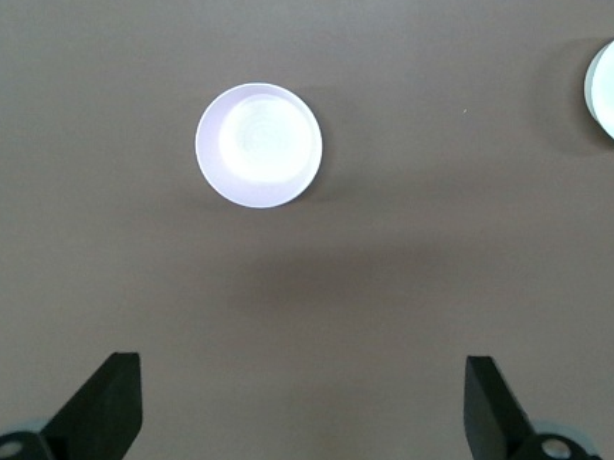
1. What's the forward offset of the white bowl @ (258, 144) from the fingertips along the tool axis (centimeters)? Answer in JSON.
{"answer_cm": 40.2}
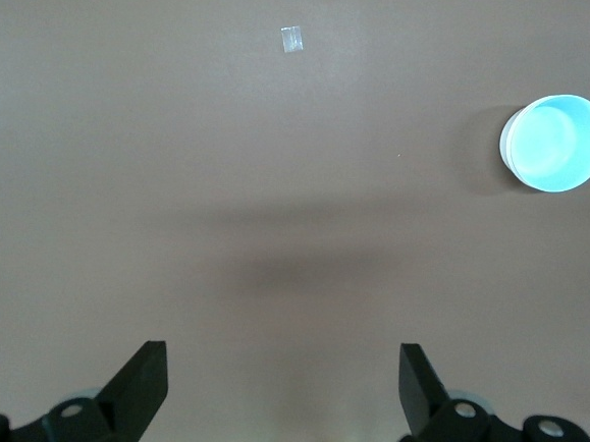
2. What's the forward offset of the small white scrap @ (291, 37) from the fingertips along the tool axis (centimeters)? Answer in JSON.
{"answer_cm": 36.8}
